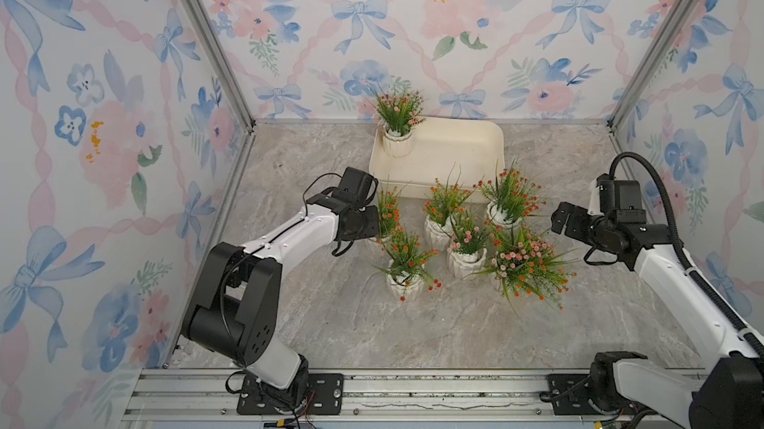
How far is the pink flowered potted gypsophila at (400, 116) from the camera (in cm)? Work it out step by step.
Physical span ≈ 11.9 cm
Edge pixels: (380, 119), (421, 113)
Span in the image = √((421 − 380)² + (119 − 113)²) = 41 px
Focal length ≈ 380 px
Distance = focal length × physical span / span in the image = 380 × 11.9 / 41 = 110.3 cm
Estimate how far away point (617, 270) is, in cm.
92.6
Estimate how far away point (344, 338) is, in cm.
82.7
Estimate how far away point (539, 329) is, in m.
0.843
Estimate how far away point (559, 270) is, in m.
0.767
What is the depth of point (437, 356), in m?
0.808
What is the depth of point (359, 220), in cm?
77.6
